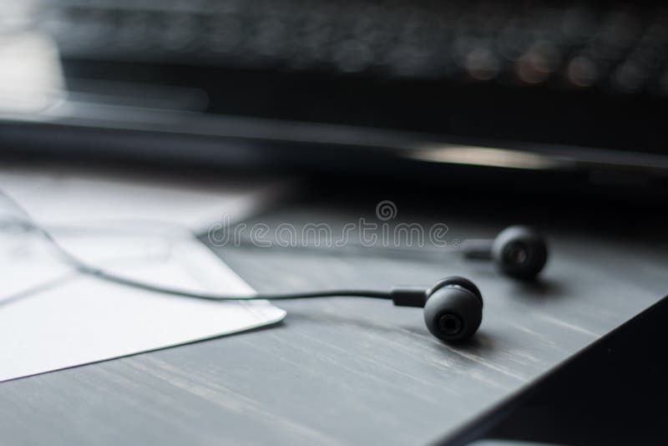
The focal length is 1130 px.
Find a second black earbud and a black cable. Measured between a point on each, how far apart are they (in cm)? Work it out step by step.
Second black earbud: pixel (512, 251), depth ≈ 26.2 cm
Black cable: pixel (230, 297), depth ≈ 24.9 cm
Difference across the image ≈ 6.5 cm
Depth difference = 26.2 - 24.9 = 1.3 cm
Distance = √(difference across the image² + depth difference²) = √(6.5² + 1.3²) = 6.6 cm
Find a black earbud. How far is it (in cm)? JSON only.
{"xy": [446, 307], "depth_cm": 23.2}
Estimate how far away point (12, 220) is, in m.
0.296
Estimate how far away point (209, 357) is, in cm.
22.8
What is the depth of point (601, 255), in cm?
27.8
